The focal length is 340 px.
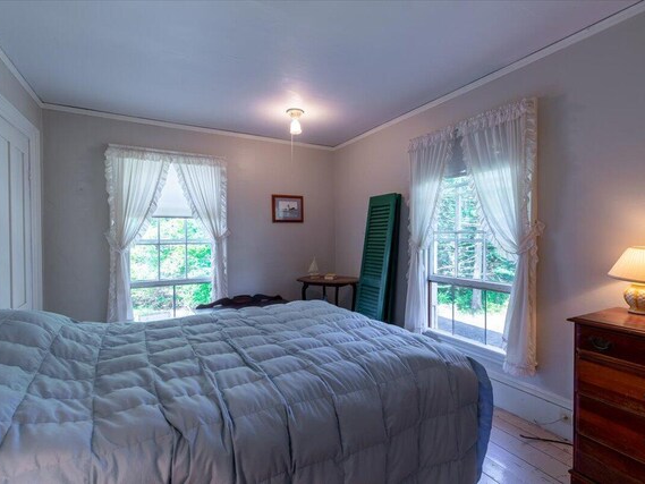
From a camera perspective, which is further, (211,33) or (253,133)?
(253,133)

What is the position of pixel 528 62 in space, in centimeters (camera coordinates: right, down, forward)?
(148, -128, 239)

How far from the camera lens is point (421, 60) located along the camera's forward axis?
95.3 inches

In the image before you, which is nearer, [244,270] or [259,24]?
[259,24]

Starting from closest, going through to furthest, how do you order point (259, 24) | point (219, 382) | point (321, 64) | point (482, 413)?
point (219, 382)
point (482, 413)
point (259, 24)
point (321, 64)

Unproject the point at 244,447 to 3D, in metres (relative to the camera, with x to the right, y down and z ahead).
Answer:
(-0.24, 0.63, 1.05)

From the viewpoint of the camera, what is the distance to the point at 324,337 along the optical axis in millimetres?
1794

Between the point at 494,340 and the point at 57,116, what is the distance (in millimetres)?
4477

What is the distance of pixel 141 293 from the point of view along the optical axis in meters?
3.69

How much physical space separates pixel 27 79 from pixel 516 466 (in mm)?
4436

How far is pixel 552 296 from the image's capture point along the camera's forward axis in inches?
89.0

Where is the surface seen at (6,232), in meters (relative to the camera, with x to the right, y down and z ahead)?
(-2.25, -0.06, 2.44)

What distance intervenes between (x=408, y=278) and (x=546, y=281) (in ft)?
4.09

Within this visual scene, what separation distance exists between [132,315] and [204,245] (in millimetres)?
1035

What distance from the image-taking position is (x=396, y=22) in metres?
1.99

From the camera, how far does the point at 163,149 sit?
3717mm

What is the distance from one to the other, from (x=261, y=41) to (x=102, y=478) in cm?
231

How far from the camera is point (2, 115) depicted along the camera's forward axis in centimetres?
238

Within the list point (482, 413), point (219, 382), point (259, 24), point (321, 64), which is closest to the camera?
point (219, 382)

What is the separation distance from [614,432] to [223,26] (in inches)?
118

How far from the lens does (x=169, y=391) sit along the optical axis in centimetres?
120

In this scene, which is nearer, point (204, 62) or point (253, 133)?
point (204, 62)

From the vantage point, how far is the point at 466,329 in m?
2.97
